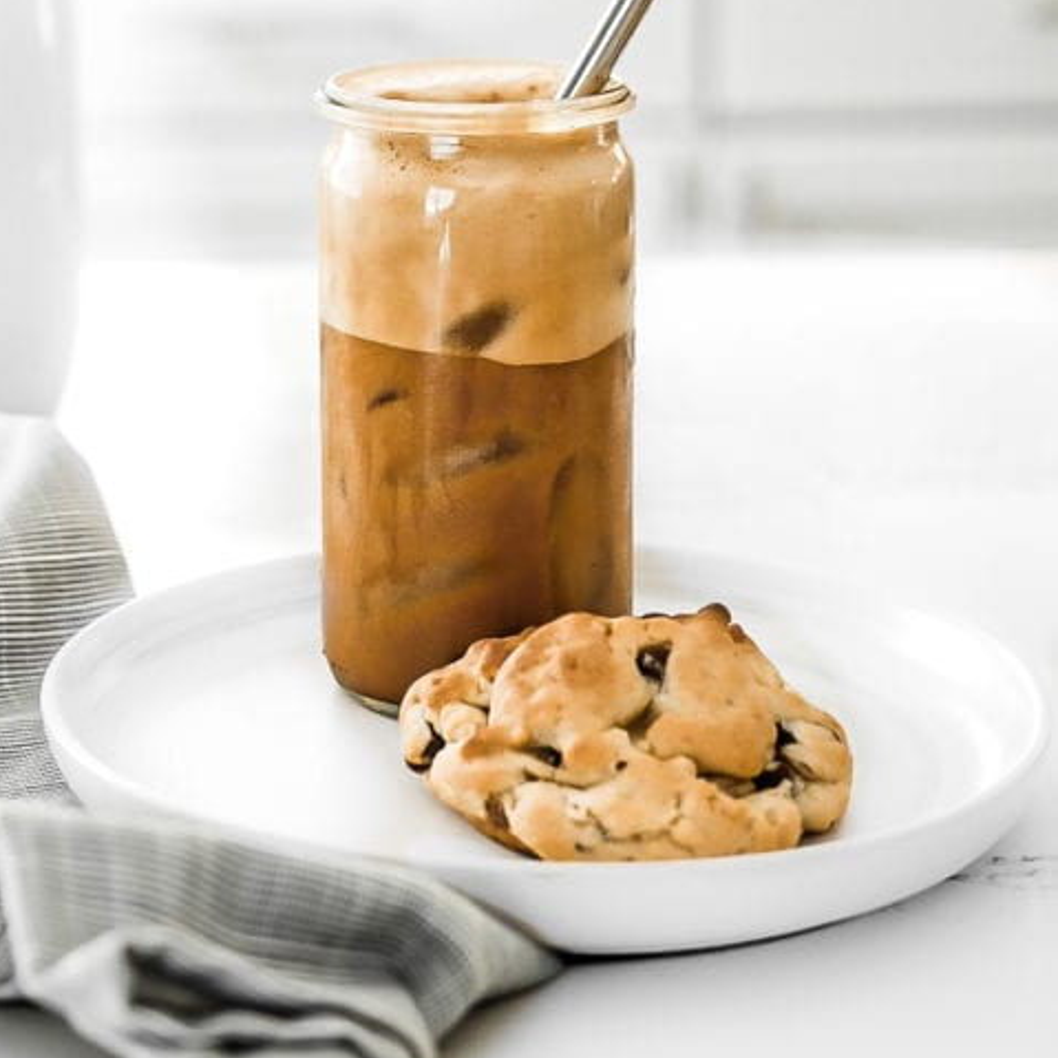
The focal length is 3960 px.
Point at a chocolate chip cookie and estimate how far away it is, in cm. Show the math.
Position in the image: (628, 741)
Opposite edges: (398, 723), (851, 763)
Span in pixels = √((851 - 398)² + (763 - 723)²) = 455 px
Real span ≈ 8.7 cm
Depth = focal length × real span / span in pixels = 3960 × 8.7 / 455 = 75.7 cm
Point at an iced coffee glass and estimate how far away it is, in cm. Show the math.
Position in the image: (473, 363)
Opposite edges: (396, 705), (487, 65)
Span in pixels = √((487 - 396)² + (705 - 65)²) = 646 px
Real span ≈ 13.6 cm
Depth = focal length × real span / span in pixels = 3960 × 13.6 / 646 = 83.4 cm
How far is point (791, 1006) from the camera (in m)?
0.730
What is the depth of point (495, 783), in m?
0.756
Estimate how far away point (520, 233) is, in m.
0.821
